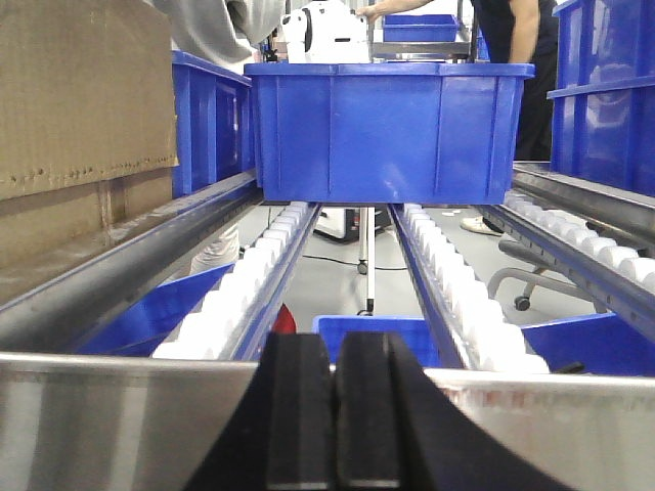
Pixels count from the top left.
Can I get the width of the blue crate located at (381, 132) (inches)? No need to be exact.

~7 inches

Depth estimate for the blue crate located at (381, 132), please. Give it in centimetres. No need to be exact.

~63 centimetres

